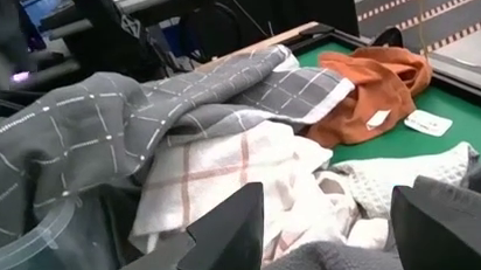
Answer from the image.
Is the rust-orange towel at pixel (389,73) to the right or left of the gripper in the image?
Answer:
Right.
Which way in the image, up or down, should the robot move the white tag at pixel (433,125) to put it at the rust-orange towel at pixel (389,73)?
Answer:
Up.
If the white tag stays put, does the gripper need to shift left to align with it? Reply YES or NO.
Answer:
NO.
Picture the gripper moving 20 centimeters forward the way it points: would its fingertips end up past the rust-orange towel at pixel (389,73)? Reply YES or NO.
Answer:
NO.
